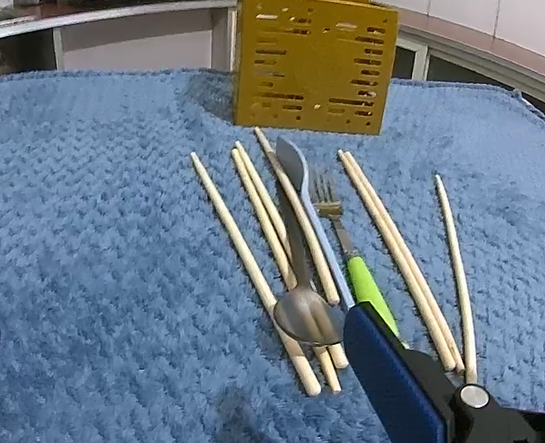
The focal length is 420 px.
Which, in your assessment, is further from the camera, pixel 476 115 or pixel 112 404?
pixel 476 115

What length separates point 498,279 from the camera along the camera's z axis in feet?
0.854

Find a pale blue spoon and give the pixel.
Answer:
[294, 167]

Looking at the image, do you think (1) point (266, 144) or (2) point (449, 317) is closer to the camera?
(2) point (449, 317)

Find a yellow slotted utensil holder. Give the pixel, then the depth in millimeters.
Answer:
(314, 58), 368 millimeters

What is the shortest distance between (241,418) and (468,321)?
13.9 cm

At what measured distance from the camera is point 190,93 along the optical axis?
440mm

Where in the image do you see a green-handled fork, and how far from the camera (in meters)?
[362,272], 0.238 meters

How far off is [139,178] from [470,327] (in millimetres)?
247

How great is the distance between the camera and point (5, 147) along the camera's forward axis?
1.016ft

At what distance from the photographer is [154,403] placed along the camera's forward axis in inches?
6.32

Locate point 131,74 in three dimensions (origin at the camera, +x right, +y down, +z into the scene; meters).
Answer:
(-0.175, -0.189, 0.492)

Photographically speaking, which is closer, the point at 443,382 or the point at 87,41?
the point at 443,382

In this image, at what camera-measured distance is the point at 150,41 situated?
1.158 m

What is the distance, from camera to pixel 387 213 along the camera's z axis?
29.4 centimetres

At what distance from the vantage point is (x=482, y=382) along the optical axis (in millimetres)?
191

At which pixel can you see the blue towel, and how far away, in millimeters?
[34,235], 230 millimeters

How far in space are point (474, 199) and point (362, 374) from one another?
289 millimetres

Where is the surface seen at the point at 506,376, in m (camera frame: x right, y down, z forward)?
(0.134, 0.085, 0.194)

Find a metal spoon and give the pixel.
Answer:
[301,302]

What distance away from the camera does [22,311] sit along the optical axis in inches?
7.18

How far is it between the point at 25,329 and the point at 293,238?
0.525 ft
